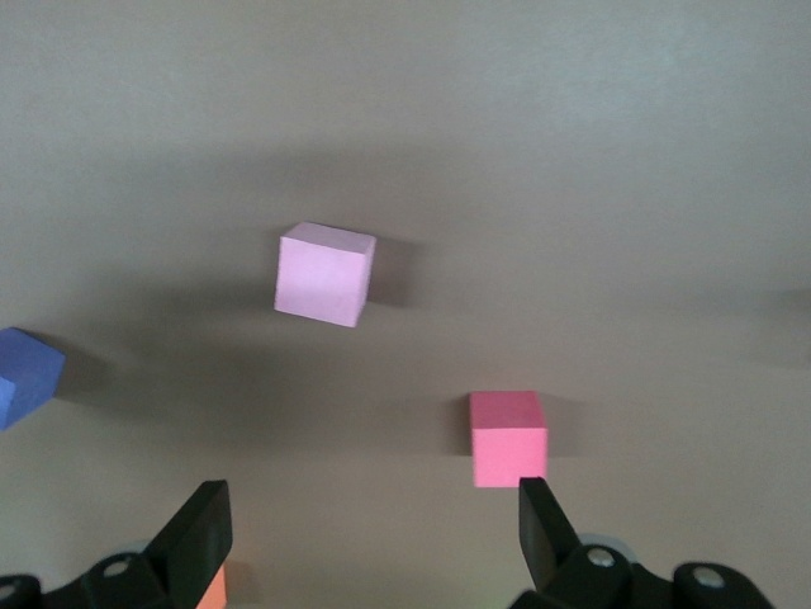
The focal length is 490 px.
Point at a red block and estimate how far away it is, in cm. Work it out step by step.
Pixel: (508, 438)
Edges: (508, 391), (508, 486)
Apparent size = 486 − 391 = 95 px
Actual size ≈ 8.2 cm
Distance from the camera = focal length × actual size ÷ apparent size = 490 × 8.2 ÷ 95 = 42.3 cm
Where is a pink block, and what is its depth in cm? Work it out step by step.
Pixel: (326, 273)
Edges: (313, 319), (331, 228)
Apparent size = √((331 − 313)² + (319 − 228)²) = 93 px
Actual size ≈ 7.5 cm
Distance from the camera = focal length × actual size ÷ apparent size = 490 × 7.5 ÷ 93 = 39.5 cm
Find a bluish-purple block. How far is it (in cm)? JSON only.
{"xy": [25, 377], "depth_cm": 43.2}
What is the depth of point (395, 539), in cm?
52.9
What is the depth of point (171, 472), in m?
0.520
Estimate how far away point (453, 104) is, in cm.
36.9
